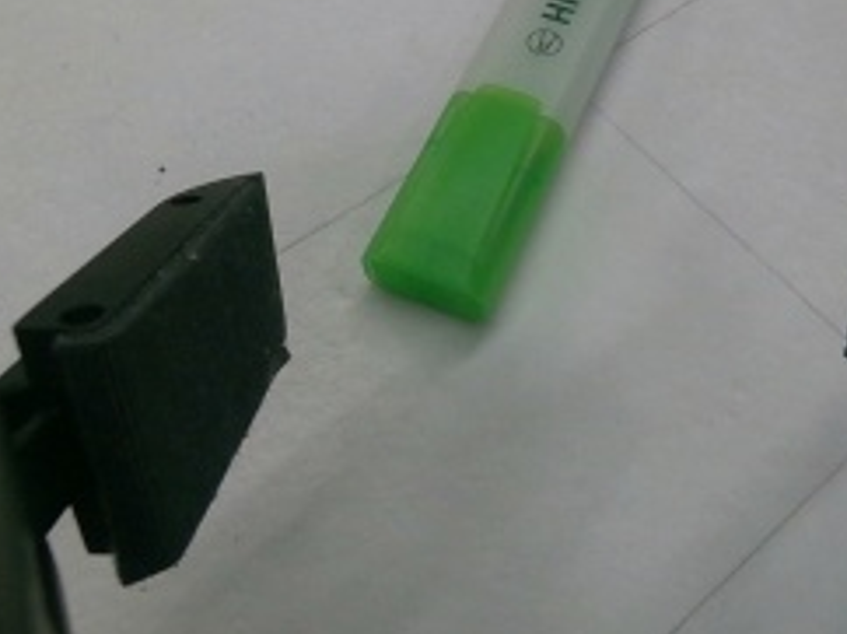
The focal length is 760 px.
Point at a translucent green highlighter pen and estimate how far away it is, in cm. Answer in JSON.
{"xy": [460, 218], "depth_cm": 13.2}
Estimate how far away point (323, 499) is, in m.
0.12
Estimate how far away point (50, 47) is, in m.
0.16
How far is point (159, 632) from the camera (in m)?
0.11
